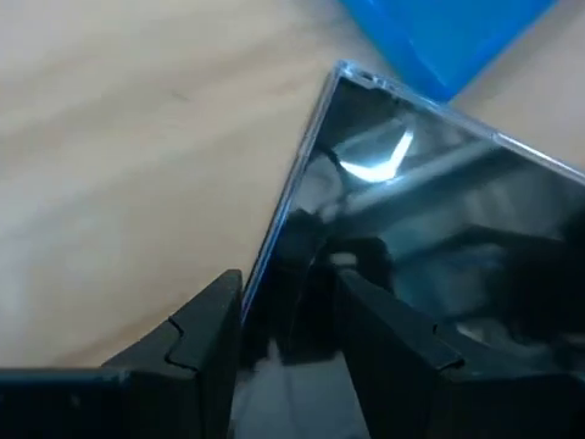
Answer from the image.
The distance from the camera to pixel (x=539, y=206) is 13.6 cm.
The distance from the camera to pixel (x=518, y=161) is 13.5 cm.
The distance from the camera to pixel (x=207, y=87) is 11.5 cm.
